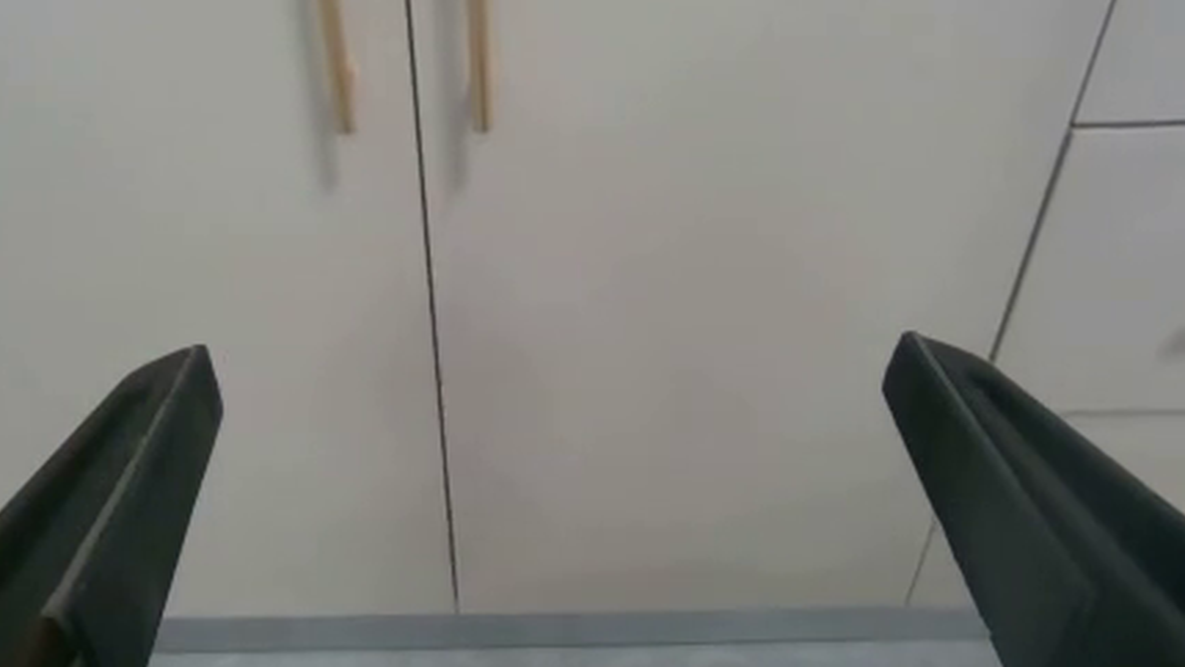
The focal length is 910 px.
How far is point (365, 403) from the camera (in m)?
0.678
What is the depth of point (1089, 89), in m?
0.546
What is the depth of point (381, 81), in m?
0.537
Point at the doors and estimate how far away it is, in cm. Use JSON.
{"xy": [715, 235], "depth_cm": 60.2}
